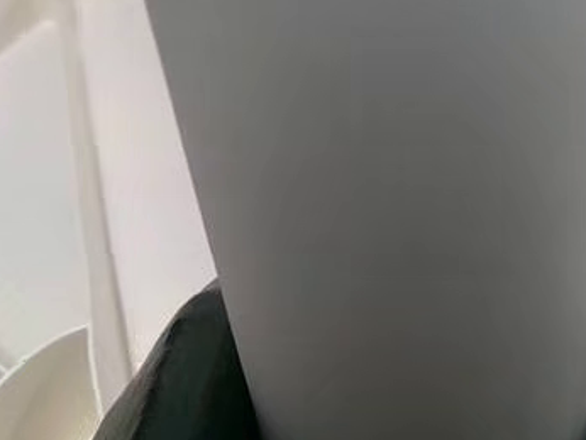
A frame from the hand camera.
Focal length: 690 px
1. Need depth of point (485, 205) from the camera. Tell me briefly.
In camera coordinates, point (485, 205) has a depth of 0.051 meters.
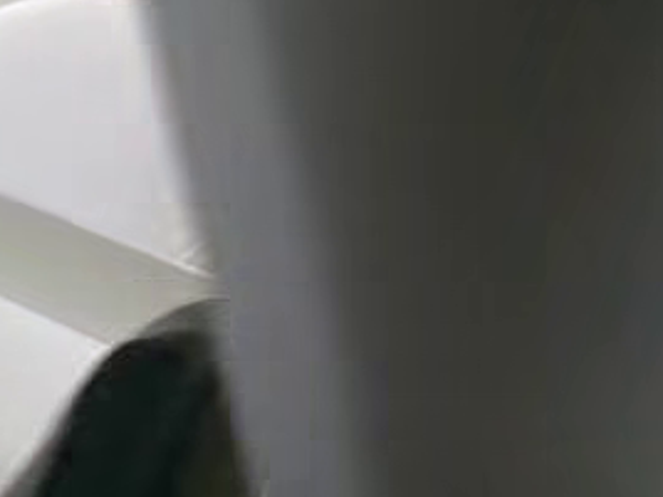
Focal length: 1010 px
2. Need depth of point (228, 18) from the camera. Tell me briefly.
In camera coordinates, point (228, 18) has a depth of 0.056 meters.
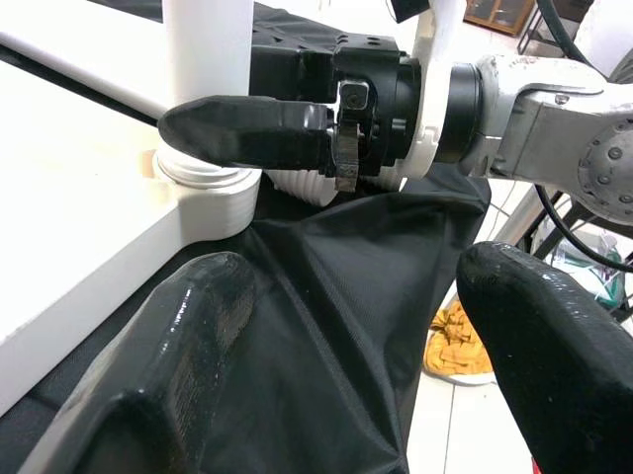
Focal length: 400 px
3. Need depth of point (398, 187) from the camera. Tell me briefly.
In camera coordinates, point (398, 187) has a depth of 0.258 meters.
